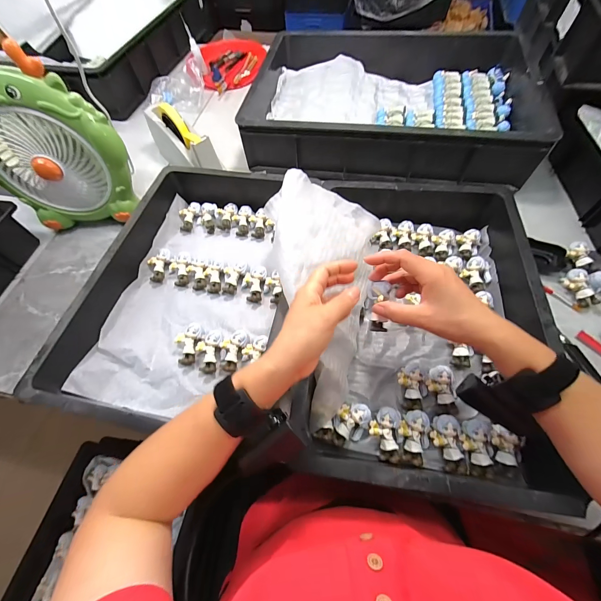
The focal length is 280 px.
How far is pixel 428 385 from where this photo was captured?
1.276 feet

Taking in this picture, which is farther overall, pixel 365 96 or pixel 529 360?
pixel 365 96

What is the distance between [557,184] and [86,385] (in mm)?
898

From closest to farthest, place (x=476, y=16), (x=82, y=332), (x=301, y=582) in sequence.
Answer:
1. (x=301, y=582)
2. (x=82, y=332)
3. (x=476, y=16)

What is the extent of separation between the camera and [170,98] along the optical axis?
30.45 inches

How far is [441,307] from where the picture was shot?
281mm

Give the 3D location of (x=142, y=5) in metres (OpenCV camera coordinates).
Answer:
(-0.500, -0.932, 0.885)

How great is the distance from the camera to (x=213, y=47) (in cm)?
85.3

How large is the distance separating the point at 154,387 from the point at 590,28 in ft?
2.935

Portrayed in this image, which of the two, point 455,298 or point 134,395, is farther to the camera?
point 134,395

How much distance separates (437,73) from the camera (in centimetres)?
68.0

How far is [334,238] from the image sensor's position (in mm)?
407

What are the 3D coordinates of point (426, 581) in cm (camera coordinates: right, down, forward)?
(8.8, 19.7, 19.8)

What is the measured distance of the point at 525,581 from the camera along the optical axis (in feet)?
0.617

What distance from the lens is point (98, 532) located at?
0.218 metres

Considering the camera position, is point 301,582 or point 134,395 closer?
point 301,582

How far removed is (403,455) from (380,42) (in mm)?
881

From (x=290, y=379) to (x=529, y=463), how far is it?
0.334m

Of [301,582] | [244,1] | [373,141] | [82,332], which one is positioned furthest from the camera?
[244,1]

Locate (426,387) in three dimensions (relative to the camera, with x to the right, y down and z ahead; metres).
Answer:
(0.174, 0.119, 0.390)

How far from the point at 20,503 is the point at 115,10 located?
87.86 inches

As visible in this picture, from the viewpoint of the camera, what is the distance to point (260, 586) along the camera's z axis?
19.7cm

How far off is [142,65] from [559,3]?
978mm
